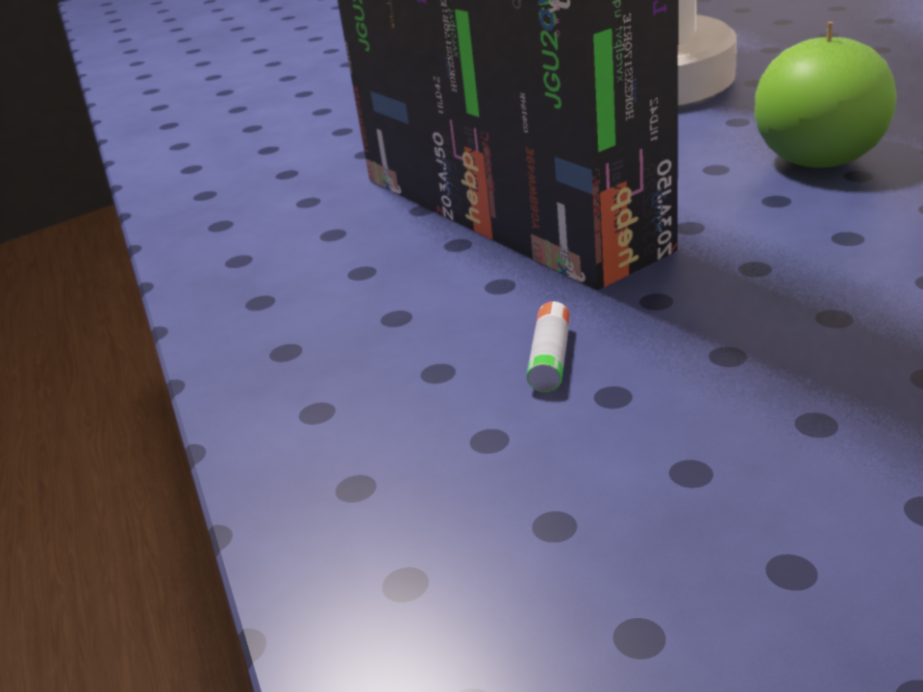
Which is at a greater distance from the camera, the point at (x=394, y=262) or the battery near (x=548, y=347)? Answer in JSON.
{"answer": "point at (x=394, y=262)"}
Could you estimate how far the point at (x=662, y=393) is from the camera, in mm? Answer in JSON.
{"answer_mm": 389}
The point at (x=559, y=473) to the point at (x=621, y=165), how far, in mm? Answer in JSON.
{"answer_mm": 159}
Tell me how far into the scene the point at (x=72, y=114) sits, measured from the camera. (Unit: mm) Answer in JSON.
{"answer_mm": 2986}
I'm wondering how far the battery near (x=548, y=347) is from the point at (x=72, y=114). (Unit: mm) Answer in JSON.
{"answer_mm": 2950}
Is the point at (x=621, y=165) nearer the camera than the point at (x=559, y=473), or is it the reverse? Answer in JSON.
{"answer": "point at (x=559, y=473)"}
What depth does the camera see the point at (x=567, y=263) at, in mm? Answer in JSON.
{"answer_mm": 475}
